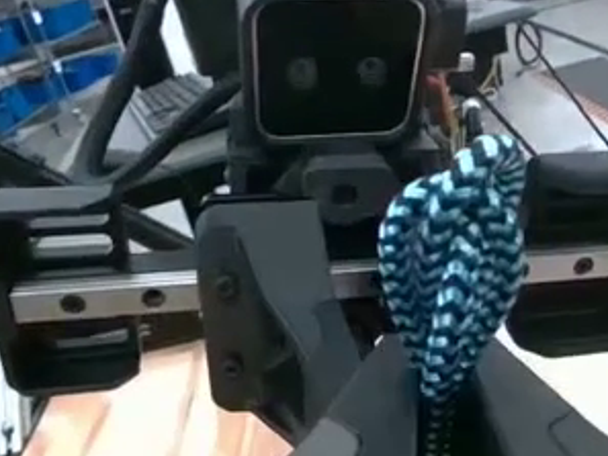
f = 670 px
1. Which of the spot at <492, 152> and the spot at <269, 311> is at the greater distance from the camera? Reply in plain English.
The spot at <269, 311> lies farther out.
2. Which of the spot at <228, 82> and the spot at <496, 285> is at the greater distance from the camera? Reply in plain English.
The spot at <228, 82> lies farther out.
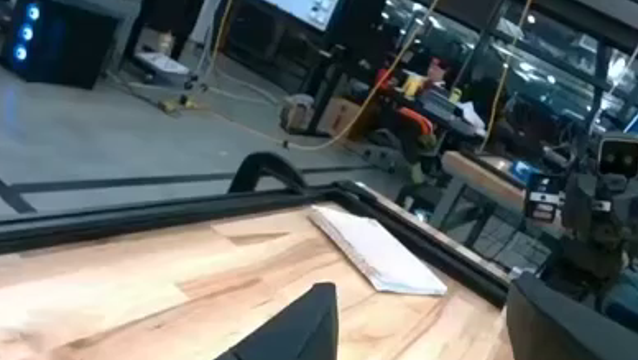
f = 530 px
3. Which of the spot at <161, 46> and the spot at <73, 33> is at the greater distance from the camera? Reply in plain English.
The spot at <161, 46> lies farther out.
4. Which of the spot at <76, 36> and the spot at <145, 71> is at the greater distance from the camera? Reply in plain English.
The spot at <145, 71> lies farther out.
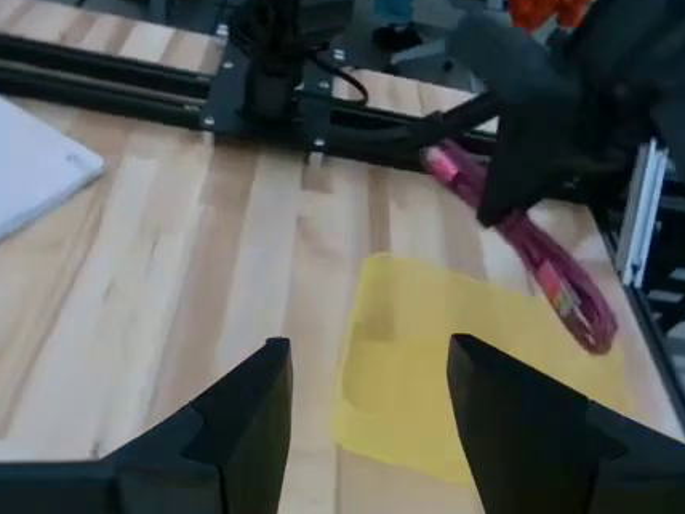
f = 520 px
5. Which of the spot at <394, 292> and the spot at <394, 442> is at the greater distance from the camera? Reply in plain English.
The spot at <394, 292> lies farther out.
6. Which of the spot at <282, 120> and the spot at <84, 367> is at the greater distance from the camera? Reply in plain English.
The spot at <282, 120> lies farther out.
